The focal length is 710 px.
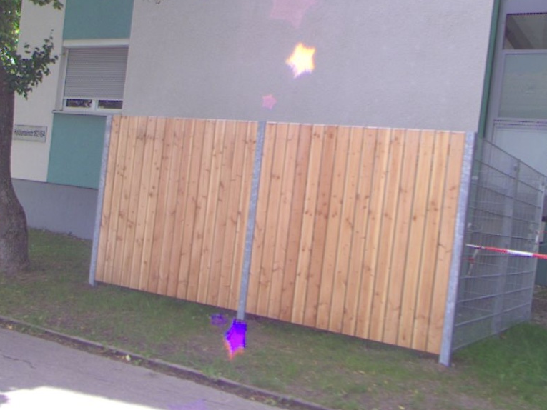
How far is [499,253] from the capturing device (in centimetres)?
717

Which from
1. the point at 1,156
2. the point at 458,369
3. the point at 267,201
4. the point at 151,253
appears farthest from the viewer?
the point at 1,156

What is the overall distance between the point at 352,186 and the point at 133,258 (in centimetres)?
272

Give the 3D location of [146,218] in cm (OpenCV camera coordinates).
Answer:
(-141, 14, 778)

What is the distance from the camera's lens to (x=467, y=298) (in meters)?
6.27

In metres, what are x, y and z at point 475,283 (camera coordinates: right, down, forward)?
(1.81, 0.69, 6.43)

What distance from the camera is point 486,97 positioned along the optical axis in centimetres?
994

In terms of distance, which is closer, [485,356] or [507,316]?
[485,356]

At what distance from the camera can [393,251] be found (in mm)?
6388

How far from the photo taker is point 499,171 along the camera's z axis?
681cm

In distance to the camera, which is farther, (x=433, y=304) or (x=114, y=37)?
(x=114, y=37)

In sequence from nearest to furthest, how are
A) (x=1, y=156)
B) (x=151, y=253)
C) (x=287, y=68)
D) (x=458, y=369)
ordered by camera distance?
(x=458, y=369), (x=151, y=253), (x=1, y=156), (x=287, y=68)

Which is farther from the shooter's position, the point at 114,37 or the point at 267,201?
the point at 114,37

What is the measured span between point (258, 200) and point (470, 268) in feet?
6.93

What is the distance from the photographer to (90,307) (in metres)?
7.16

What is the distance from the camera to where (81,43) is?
1374 centimetres

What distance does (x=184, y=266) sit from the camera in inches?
295

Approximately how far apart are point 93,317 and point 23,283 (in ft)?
4.88

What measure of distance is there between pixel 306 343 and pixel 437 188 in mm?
1804

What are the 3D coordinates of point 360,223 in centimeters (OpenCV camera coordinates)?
(80, 17, 655)

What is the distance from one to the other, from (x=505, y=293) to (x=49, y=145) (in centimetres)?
959

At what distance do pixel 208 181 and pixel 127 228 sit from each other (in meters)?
1.22

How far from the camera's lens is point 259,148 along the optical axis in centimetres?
708
